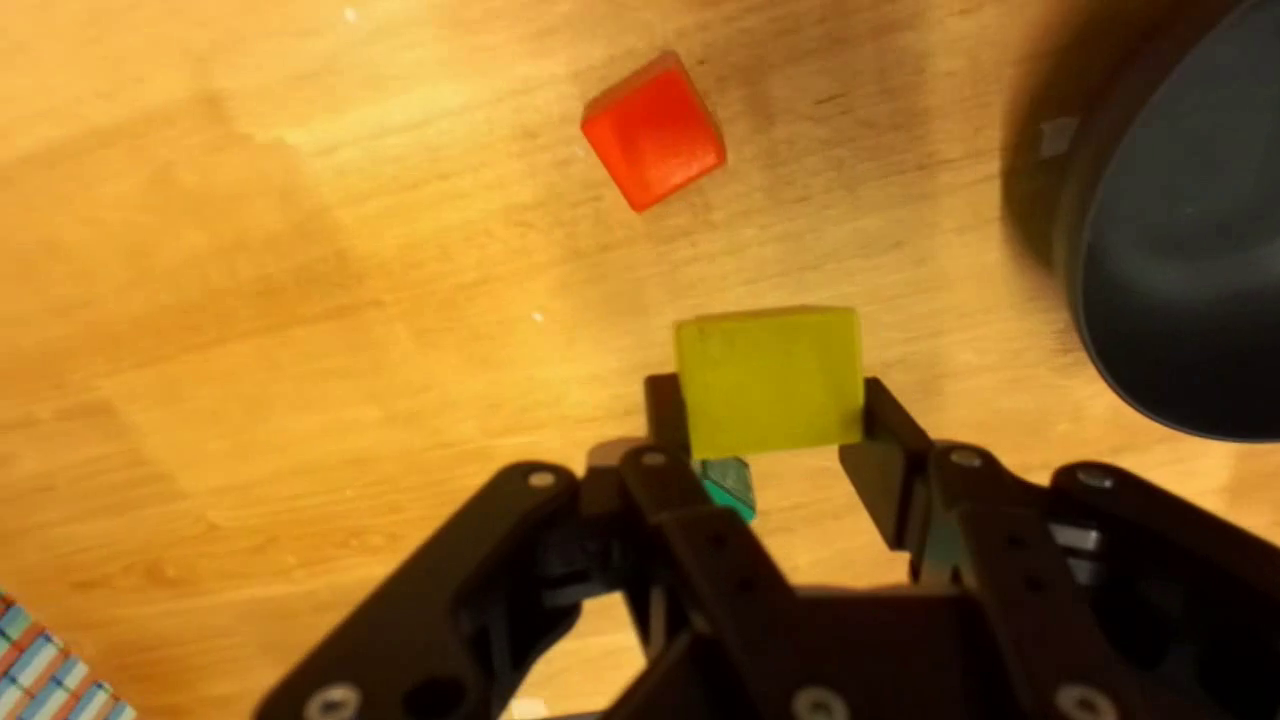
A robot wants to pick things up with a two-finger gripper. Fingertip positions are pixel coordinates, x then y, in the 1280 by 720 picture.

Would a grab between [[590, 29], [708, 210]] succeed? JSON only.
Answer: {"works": true}

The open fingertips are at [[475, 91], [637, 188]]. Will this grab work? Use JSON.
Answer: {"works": false, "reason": "finger_hits_object"}

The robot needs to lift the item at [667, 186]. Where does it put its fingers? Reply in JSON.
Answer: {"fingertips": [[586, 167], [730, 77]]}

